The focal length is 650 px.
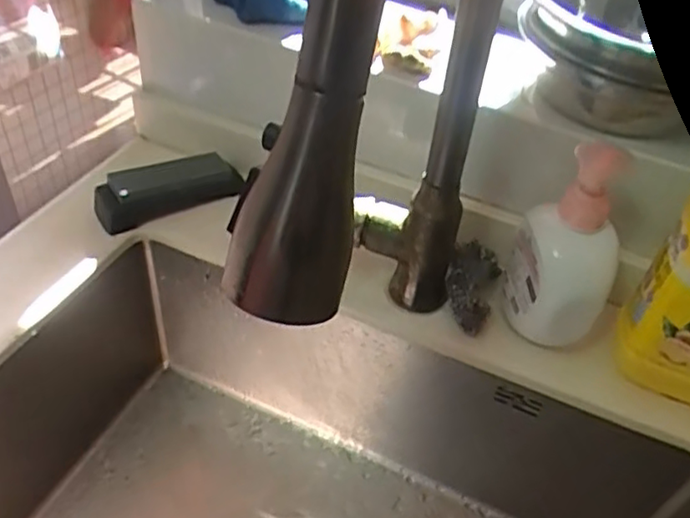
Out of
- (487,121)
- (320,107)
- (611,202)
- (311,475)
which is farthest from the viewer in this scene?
(311,475)

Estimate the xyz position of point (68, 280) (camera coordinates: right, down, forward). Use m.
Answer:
(-0.238, 0.018, 0.556)

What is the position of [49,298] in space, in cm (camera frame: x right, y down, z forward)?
(-24.4, 3.3, 53.4)

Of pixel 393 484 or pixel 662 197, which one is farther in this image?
pixel 393 484

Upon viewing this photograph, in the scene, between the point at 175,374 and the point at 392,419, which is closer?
the point at 392,419

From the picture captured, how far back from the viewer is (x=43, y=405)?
0.638 metres

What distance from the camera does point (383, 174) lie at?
0.634m

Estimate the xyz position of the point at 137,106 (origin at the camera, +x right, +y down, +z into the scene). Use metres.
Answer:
(-0.213, -0.157, 0.664)

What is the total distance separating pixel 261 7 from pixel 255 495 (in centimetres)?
47.8

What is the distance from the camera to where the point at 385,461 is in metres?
0.685

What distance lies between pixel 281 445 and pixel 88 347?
224mm

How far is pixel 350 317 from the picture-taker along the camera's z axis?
0.587 metres

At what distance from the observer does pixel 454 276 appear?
1.843 ft

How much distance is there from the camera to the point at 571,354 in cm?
55.5

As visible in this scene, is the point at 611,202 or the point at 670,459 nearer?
the point at 611,202

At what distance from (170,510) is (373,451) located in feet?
0.703

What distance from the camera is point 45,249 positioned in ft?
2.001

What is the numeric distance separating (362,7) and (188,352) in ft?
1.907

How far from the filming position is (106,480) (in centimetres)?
64.7

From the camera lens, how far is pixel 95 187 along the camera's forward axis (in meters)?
0.615

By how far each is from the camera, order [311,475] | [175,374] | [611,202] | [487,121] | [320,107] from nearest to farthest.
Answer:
[320,107]
[611,202]
[487,121]
[311,475]
[175,374]

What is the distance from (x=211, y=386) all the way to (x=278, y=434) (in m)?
0.097

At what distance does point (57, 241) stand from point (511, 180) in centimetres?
43.0
